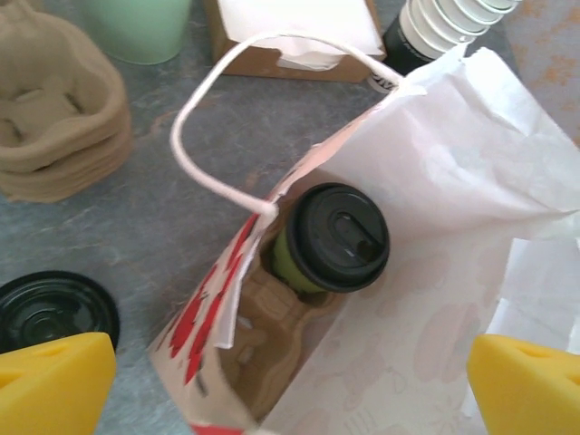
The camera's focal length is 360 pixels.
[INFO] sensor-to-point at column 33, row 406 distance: 2.6 inches
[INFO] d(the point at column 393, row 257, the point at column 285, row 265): 4.0 inches
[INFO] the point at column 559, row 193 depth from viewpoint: 8.4 inches
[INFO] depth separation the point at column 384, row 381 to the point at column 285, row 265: 1.9 inches
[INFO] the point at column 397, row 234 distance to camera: 12.2 inches
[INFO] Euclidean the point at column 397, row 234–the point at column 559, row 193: 4.8 inches
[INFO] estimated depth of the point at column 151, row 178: 14.0 inches
